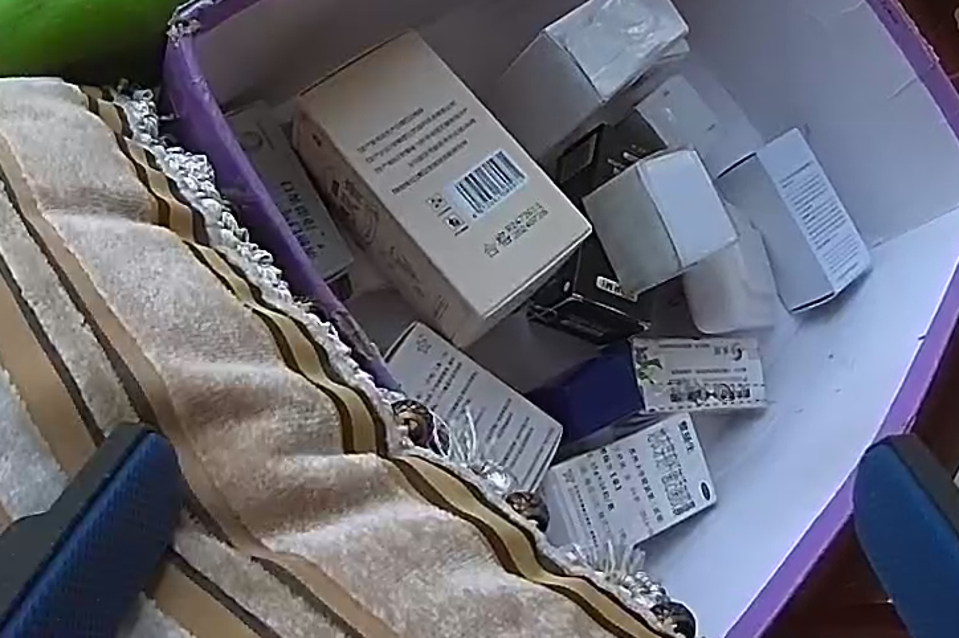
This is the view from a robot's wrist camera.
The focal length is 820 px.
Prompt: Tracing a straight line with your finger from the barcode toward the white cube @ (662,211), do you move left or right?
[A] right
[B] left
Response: [A]

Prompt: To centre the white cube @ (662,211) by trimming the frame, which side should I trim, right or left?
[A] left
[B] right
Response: [A]

